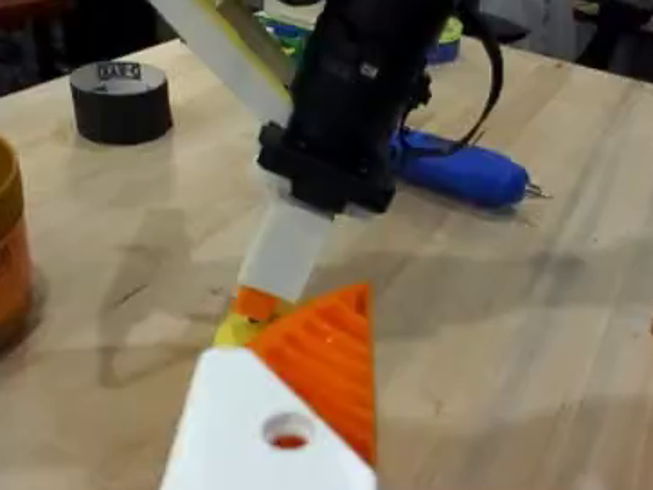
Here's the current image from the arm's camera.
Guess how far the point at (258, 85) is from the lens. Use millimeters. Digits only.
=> 305
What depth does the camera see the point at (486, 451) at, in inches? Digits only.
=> 13.8
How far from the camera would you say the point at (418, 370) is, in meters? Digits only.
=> 0.399
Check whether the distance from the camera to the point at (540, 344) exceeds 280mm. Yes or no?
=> yes
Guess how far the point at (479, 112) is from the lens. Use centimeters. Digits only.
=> 75.1
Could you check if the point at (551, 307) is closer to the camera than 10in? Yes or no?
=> no
